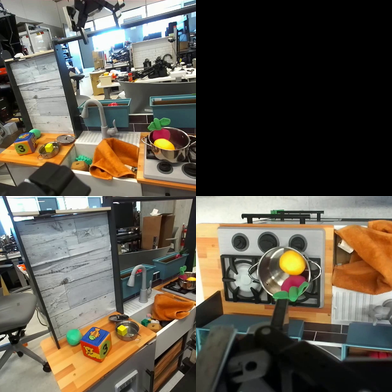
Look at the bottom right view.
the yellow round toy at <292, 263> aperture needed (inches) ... 2.5
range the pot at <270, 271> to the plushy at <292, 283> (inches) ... 3.0
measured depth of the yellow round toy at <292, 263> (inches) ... 21.0
